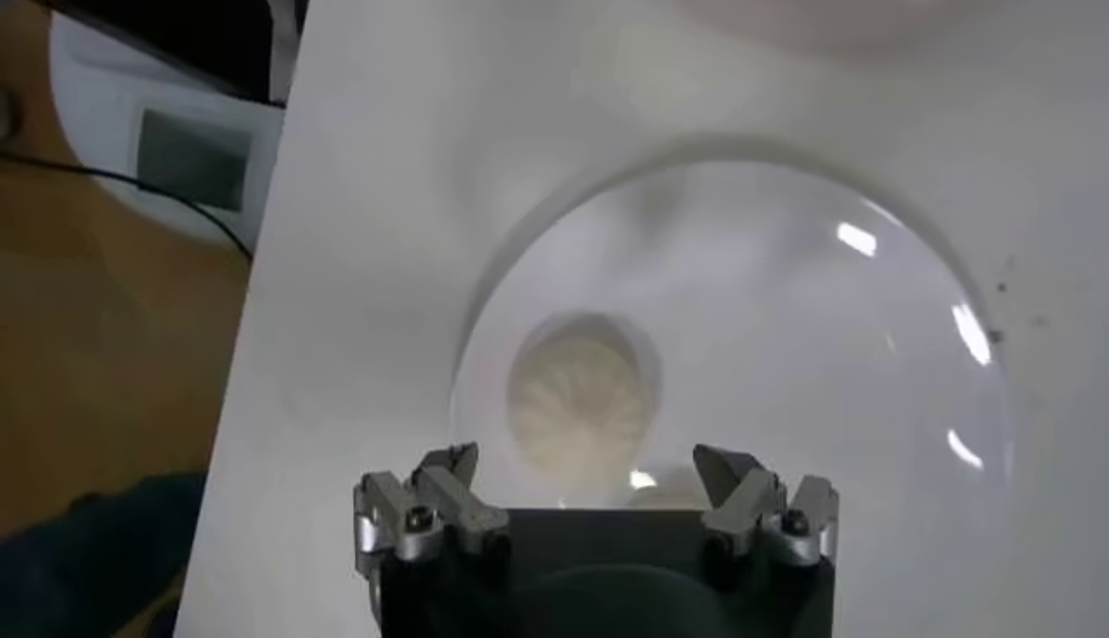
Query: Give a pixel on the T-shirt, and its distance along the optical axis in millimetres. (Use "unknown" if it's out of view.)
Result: unknown
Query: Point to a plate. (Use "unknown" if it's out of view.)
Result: <813, 328>
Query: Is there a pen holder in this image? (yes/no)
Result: No.
